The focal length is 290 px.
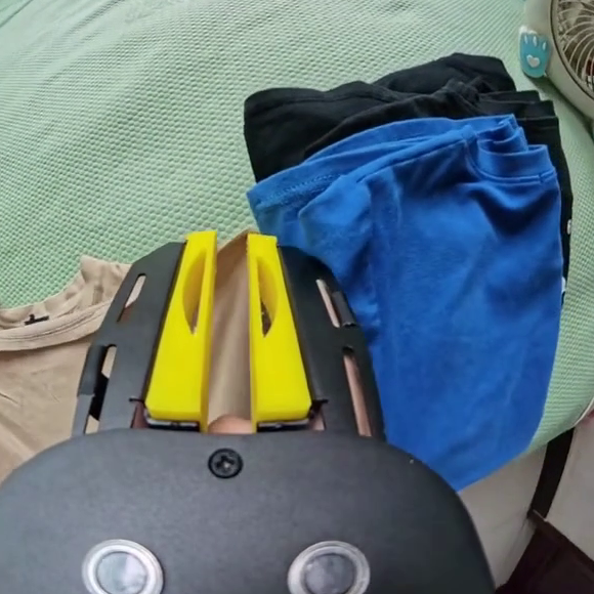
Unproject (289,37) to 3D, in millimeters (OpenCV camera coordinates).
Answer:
(7, -318, 265)

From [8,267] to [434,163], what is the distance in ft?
1.67

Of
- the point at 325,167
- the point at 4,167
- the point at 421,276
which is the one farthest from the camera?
the point at 4,167

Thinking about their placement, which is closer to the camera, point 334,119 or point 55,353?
point 334,119

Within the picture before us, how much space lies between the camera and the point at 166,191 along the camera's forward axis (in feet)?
0.90

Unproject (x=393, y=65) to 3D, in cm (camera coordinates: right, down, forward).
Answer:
(13.6, -27.2, 27.3)

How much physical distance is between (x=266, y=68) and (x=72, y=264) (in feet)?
1.11

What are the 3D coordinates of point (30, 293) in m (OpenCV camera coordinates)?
(-0.348, 0.011, 0.273)

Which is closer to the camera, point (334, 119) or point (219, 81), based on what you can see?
point (334, 119)

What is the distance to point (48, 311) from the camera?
27.3cm

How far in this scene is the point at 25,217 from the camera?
0.26m

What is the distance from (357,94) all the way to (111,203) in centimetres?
28.4

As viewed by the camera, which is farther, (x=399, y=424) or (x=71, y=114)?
(x=71, y=114)

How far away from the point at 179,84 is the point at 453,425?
1.488 feet

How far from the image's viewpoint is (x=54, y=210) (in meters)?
0.26

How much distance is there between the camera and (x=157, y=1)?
0.25 meters

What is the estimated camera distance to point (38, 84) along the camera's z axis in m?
0.24

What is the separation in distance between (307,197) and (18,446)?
54.7 cm

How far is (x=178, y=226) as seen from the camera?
10.80 inches

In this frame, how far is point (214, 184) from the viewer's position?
27.4 cm

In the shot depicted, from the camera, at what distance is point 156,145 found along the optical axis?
272mm

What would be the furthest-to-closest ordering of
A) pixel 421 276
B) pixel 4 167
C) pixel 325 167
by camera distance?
pixel 4 167 > pixel 421 276 > pixel 325 167

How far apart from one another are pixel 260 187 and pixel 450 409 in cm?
22.5
